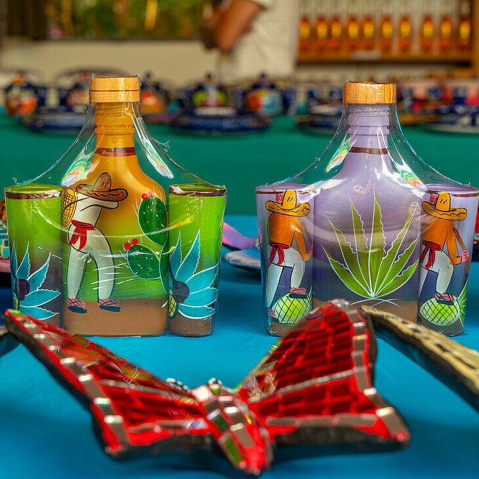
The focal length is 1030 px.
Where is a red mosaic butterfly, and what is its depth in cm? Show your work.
Position in the image: (227, 416)
Edges: (6, 327), (399, 416)
Apparent size = sqrt((399 - 6)^2 + (416 - 327)^2) = 403 px
True size: about 25.1 cm
Depth = focal length * true size / apparent size = 1030 * 25.1 / 403 = 64.2 cm
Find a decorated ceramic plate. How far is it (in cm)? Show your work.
Position in the image: (220, 121)
Edges: (173, 121), (269, 123)
Apparent size = sqrt((269 - 173)^2 + (123 - 121)^2) = 96 px
True size: about 16.7 cm
Depth = focal length * true size / apparent size = 1030 * 16.7 / 96 = 179.2 cm
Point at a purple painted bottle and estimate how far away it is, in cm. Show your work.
Position in the image: (369, 216)
Edges: (359, 85), (369, 305)
Apparent size = sqrt((369 - 359)^2 + (305 - 85)^2) = 220 px
True size: about 17.7 cm
Depth = focal length * true size / apparent size = 1030 * 17.7 / 220 = 82.9 cm
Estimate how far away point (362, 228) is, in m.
0.831
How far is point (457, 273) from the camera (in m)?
0.821
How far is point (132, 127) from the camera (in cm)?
85.3
